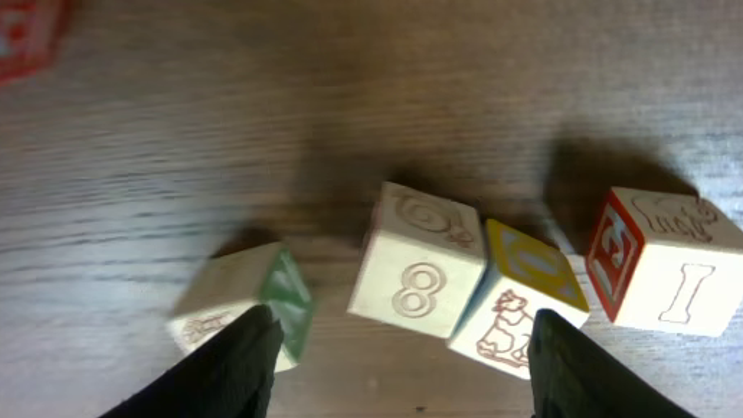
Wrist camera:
- To pick up the pale wooden cube @ [422, 268], how wide is it across in cm? Leave out the unit.
= 3.1
- Please report the distance between the lens and the pale wooden cube @ [422, 268]. Measure in cm. Leave out the unit.
= 12.4
